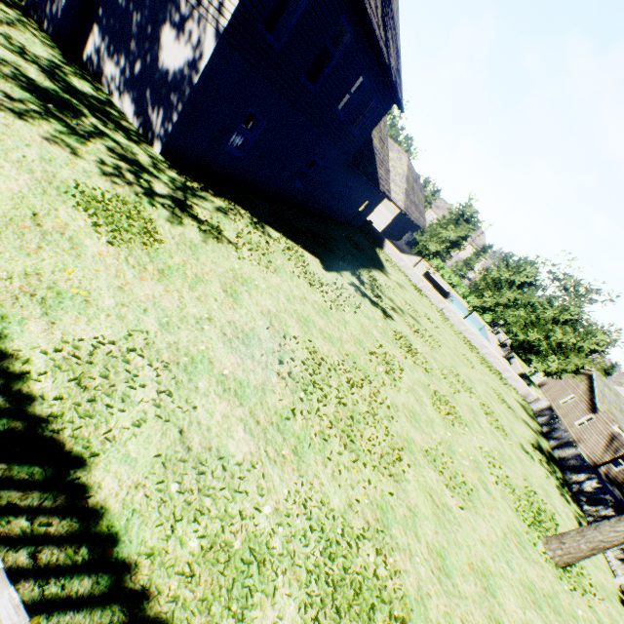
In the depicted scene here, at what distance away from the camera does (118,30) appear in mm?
9289

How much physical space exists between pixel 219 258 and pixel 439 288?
28.7 m

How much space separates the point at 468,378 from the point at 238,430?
15.6 m

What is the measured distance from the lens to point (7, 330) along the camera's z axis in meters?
3.43

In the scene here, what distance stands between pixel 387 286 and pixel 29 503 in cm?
1775

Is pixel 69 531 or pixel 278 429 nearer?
pixel 69 531

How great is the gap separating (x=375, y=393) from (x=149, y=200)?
24.0 feet

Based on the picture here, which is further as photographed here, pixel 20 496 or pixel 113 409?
pixel 113 409

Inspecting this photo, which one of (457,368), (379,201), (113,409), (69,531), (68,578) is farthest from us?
(379,201)

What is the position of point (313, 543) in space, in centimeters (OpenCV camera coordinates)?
(2, 309, 417)

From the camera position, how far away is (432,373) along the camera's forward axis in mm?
12766

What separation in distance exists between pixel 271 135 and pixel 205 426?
11060mm

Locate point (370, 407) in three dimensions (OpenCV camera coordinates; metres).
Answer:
(1.45, 2.34, 7.66)

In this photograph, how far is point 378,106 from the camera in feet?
48.5

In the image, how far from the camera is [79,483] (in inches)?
114

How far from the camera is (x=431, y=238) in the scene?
27141 mm

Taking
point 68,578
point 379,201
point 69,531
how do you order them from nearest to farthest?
point 68,578 → point 69,531 → point 379,201

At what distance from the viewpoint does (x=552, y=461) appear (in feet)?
55.5

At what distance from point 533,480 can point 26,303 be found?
16.6m

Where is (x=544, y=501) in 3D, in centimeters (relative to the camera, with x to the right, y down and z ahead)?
(866, 706, 1162)

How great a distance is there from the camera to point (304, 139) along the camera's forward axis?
13180 mm

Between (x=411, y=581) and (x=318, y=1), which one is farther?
(x=318, y=1)

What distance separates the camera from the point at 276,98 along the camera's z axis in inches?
414
